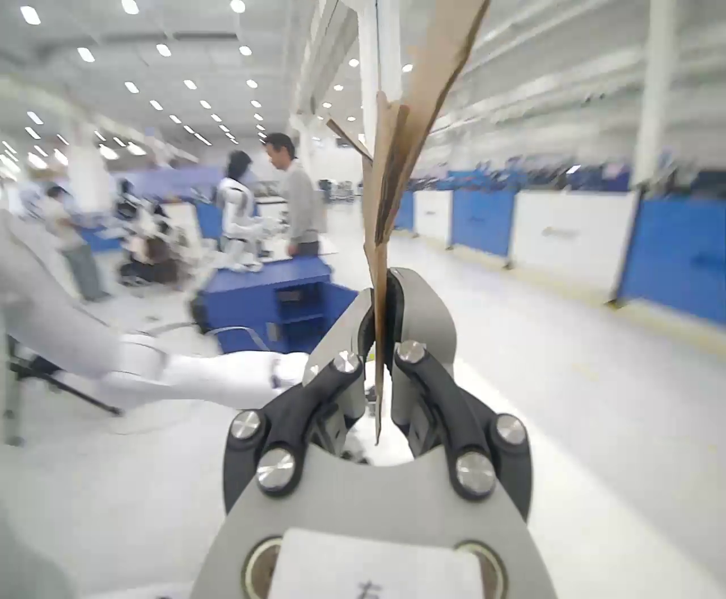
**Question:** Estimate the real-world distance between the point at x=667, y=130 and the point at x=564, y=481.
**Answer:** Close to 140.6 in.

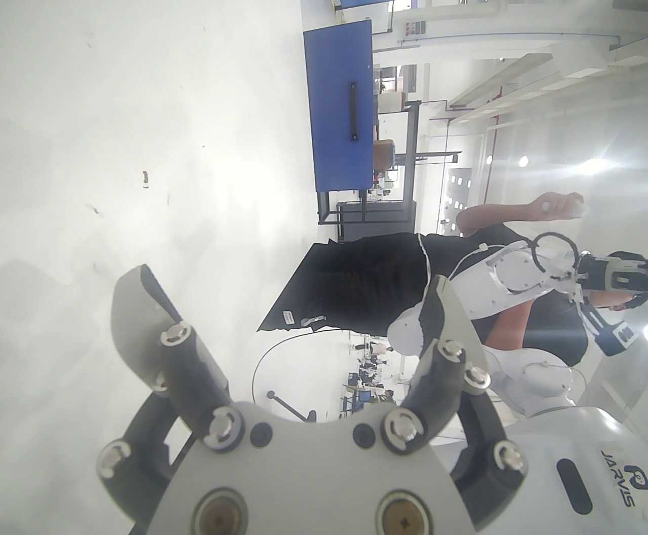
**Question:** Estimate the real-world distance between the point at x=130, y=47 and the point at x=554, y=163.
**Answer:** Close to 271.3 in.

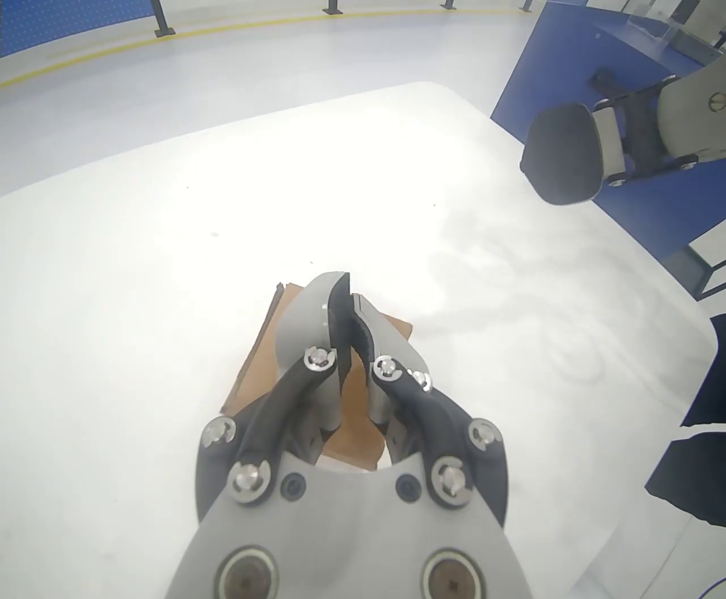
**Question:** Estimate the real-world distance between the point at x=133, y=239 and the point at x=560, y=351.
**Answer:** Close to 17.3 in.

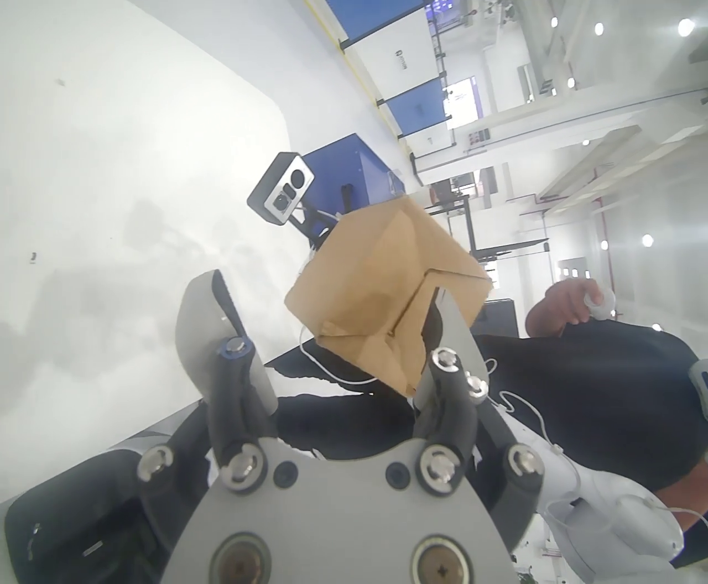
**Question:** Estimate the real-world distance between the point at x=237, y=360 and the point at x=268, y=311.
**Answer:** Close to 17.9 in.

